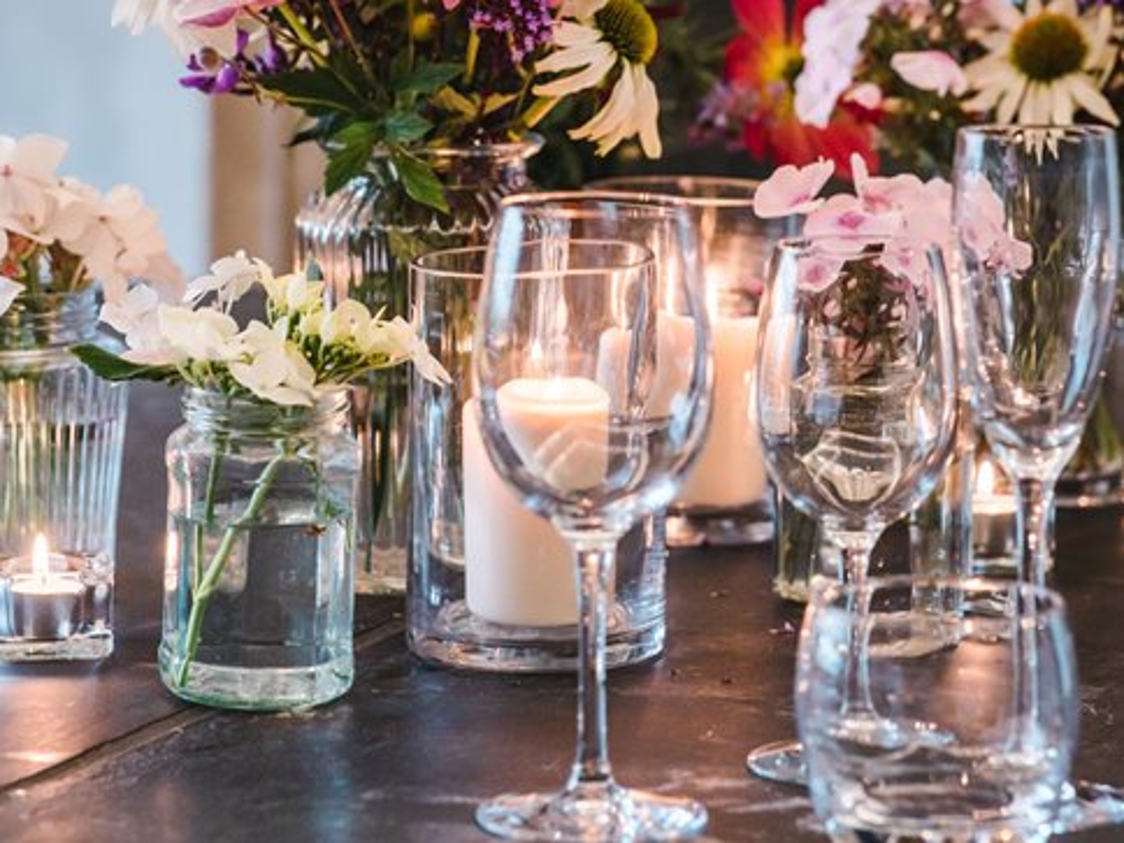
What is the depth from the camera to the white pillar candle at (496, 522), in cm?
183.4
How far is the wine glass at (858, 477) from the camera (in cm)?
174.2
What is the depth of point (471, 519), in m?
1.840
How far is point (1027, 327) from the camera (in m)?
1.781
